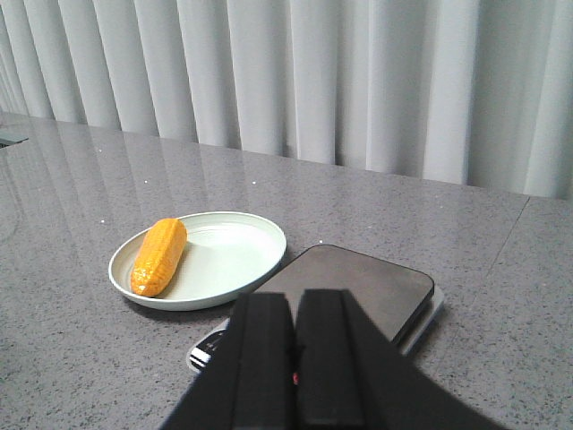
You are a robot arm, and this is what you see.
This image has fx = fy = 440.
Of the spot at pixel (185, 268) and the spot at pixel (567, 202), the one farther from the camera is the spot at pixel (567, 202).
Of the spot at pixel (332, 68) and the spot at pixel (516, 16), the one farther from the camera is the spot at pixel (332, 68).
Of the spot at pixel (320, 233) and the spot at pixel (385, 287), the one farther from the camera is the spot at pixel (320, 233).
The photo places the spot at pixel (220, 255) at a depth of 53 cm.
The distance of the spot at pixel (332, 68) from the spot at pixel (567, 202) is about 41 cm.
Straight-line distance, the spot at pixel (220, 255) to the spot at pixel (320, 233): 13 cm.
